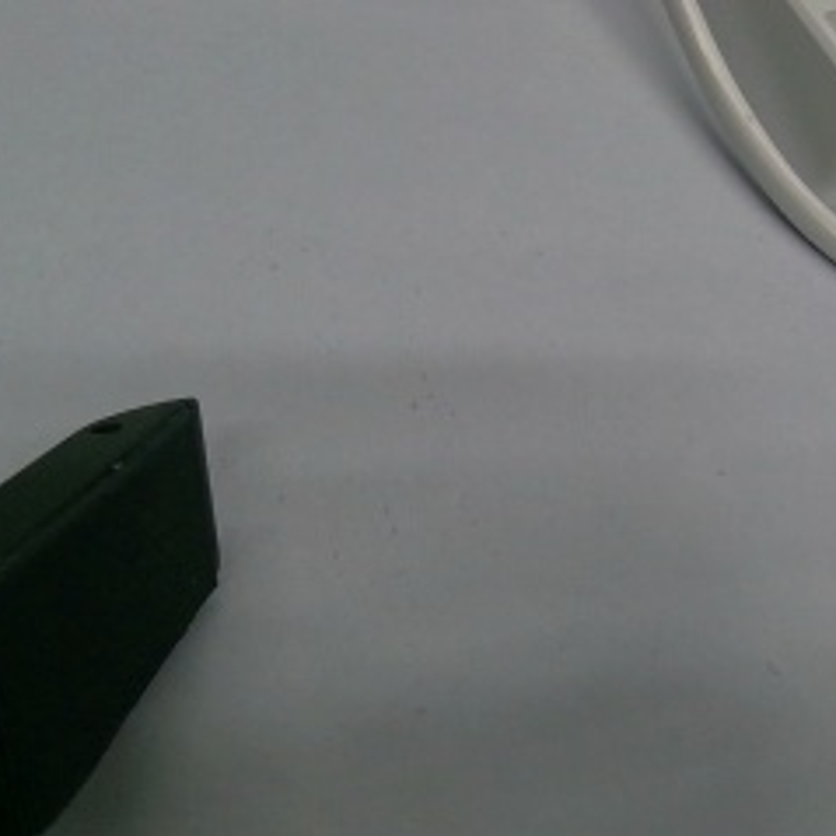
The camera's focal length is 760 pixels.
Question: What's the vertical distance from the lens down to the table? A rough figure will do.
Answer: roughly 10 centimetres

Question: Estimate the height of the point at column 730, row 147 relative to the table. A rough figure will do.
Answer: roughly 0 centimetres

